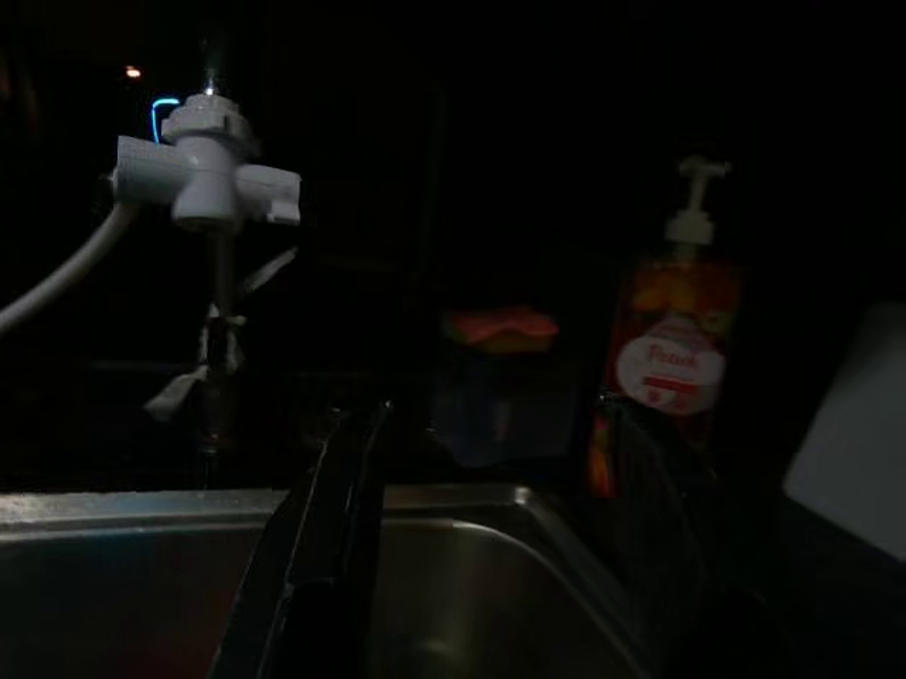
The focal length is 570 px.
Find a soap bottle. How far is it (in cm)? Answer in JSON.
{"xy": [677, 296], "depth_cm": 42.0}
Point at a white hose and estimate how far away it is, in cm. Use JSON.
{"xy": [87, 258], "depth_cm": 32.7}
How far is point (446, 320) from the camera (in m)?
0.51
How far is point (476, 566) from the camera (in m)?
0.45
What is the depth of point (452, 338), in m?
0.51
